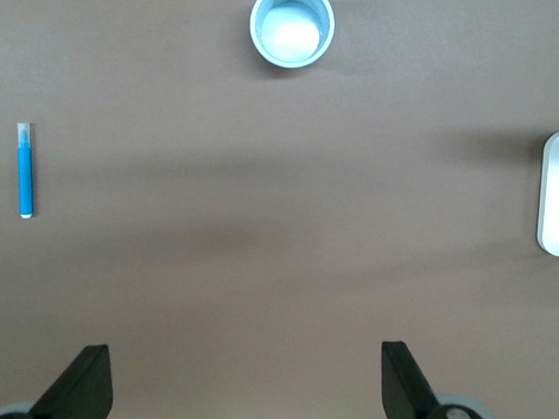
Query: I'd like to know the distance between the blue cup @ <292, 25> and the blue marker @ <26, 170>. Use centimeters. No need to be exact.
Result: Roughly 41 cm
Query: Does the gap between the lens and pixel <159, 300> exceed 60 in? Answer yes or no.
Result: No
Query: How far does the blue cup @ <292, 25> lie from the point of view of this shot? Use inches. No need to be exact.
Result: Roughly 22 in
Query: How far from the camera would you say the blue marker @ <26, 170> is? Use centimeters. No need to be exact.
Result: Roughly 62 cm
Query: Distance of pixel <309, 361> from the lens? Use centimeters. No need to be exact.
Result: Roughly 69 cm
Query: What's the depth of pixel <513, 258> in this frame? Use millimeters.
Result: Roughly 636 mm
